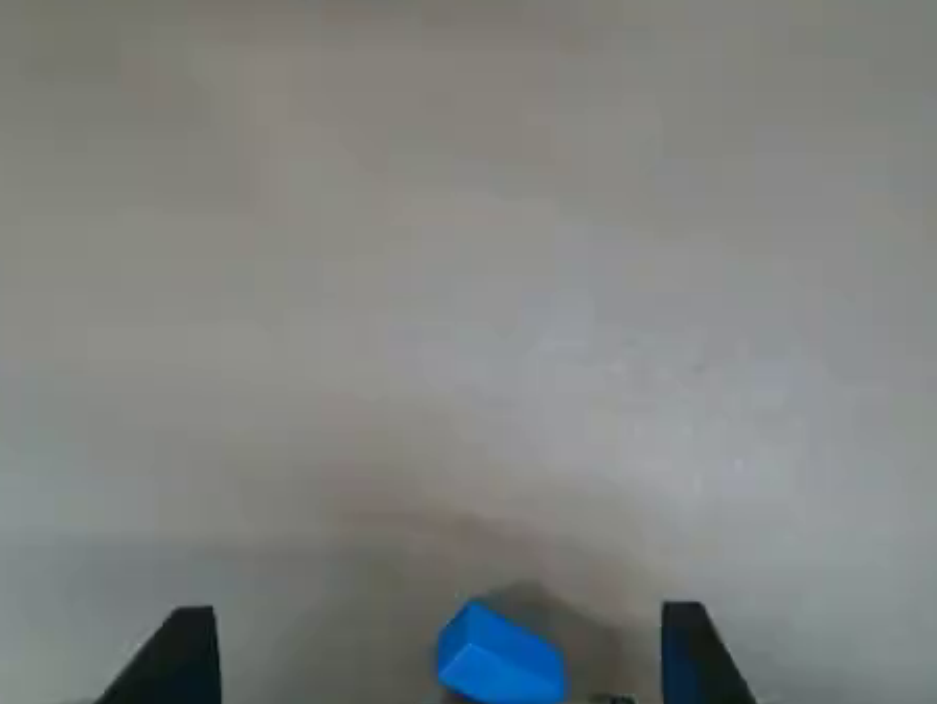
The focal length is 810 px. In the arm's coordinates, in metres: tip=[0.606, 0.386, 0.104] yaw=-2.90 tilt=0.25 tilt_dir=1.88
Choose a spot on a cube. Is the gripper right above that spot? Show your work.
Cube: pixel (501, 661)
Spot straight below the gripper: (458, 394)
Error right in the picture ≈ 0.013 m
Error up in the picture ≈ -0.074 m
Picture right, in the arm's axes = (cos(yaw), sin(yaw)) = (cos(-2.90), sin(-2.90)) = (-0.971, -0.239)
Picture up, in the arm's axes = (-sin(yaw), cos(yaw)) = (0.239, -0.971)
Move = error right * picture right + error up * picture up = 0.013 * (-0.971, -0.239) + (-0.074) * (0.239, -0.971) = (-0.030, 0.069) m
Target = tip + move = (0.606, 0.386) + (-0.030, 0.069) = (0.576, 0.455) m
Distance to move = sqrt((-0.030)^2 + 0.069^2) = 0.075 m
Lined up (within 0.02 m)? 0.075 >= 0.02, so no
